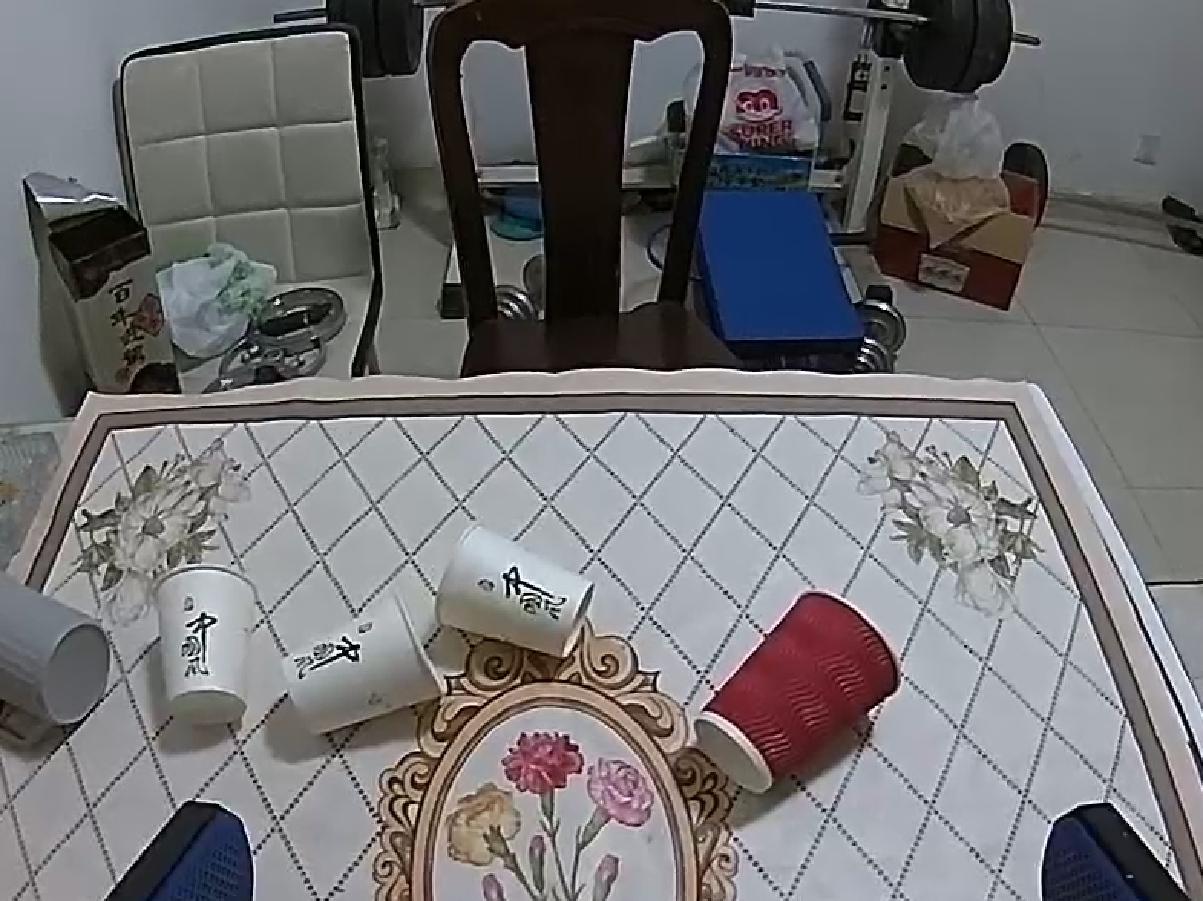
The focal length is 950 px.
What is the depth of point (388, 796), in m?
0.557
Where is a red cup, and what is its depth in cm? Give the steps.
Pixel: (820, 671)
Edge pixels: (752, 652), (838, 738)
Apparent size = sqrt((838 - 752)^2 + (738 - 652)^2) = 122 px
Actual size: about 7.3 cm
Distance from the camera = focal length * actual size / apparent size = 950 * 7.3 / 122 = 56.8 cm
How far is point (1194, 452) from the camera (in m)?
1.934
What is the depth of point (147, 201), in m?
1.328
